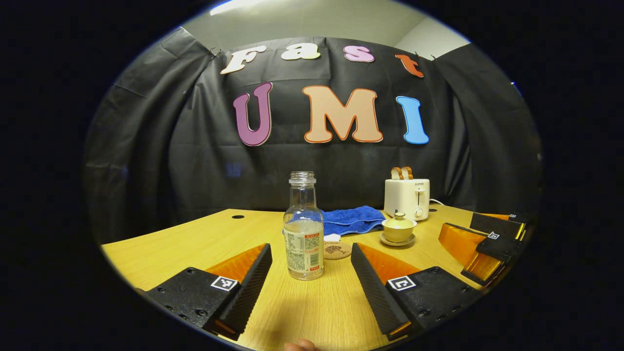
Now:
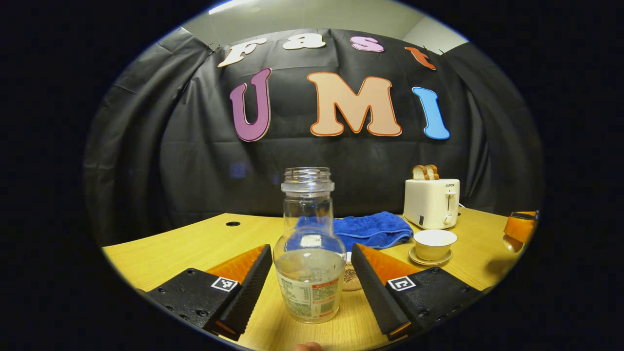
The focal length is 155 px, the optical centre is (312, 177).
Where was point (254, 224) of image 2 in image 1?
[255, 217]
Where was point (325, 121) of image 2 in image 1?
[317, 130]
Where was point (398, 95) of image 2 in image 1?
[383, 105]
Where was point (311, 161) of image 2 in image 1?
[304, 163]
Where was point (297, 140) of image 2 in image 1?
[293, 146]
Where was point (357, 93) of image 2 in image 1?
[344, 105]
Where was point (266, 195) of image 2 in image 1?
[266, 193]
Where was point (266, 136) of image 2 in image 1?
[267, 142]
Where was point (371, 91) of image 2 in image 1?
[358, 103]
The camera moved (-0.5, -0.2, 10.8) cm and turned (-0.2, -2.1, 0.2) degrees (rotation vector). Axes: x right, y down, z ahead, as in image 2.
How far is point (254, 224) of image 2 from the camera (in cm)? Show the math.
In image 1: (255, 217)
Lens distortion: too large to triangulate
Estimated depth ≈ 49.4 cm
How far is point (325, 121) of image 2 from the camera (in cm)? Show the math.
In image 1: (317, 130)
Lens distortion: too large to triangulate
Estimated depth ≈ 54.3 cm
